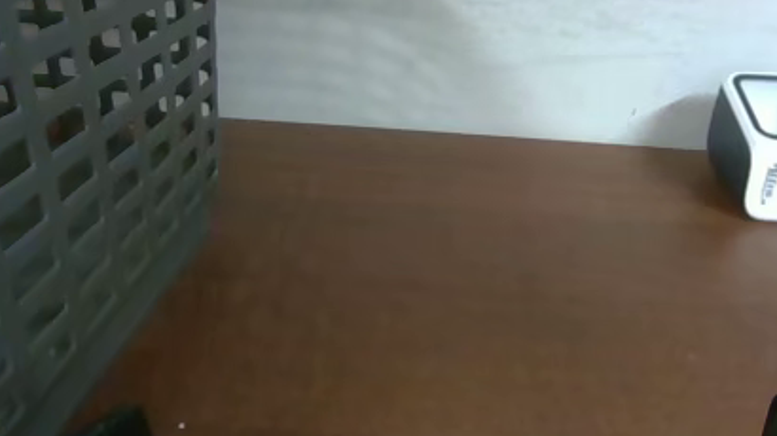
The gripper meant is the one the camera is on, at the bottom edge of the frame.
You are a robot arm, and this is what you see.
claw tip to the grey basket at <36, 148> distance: 221 millimeters
